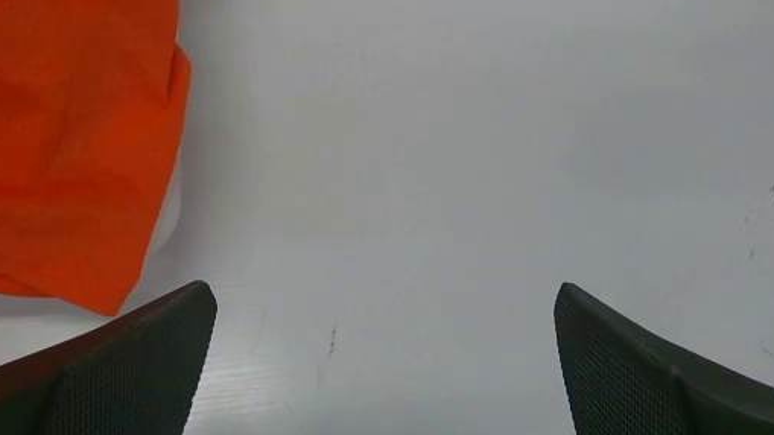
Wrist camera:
How far does the hand need to go straight ahead to be even with the orange cloth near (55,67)? Reply in plain English.
About 16 centimeters.
Should the TCP slide left or right to align with the orange cloth? Reply in plain English.
Hmm, left.
